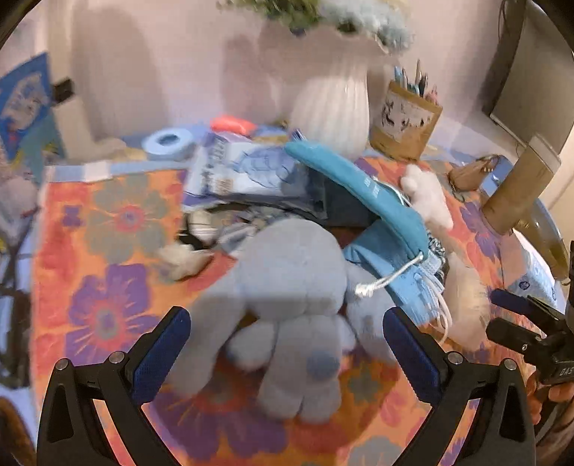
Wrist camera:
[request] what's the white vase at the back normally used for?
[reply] holding flowers
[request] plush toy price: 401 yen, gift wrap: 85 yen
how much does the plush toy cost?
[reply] the plush toy costs 401 yen.
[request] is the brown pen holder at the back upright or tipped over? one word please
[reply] upright
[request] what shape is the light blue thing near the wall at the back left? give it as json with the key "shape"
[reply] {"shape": "round"}
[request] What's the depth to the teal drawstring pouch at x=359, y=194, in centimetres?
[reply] about 13.8 cm
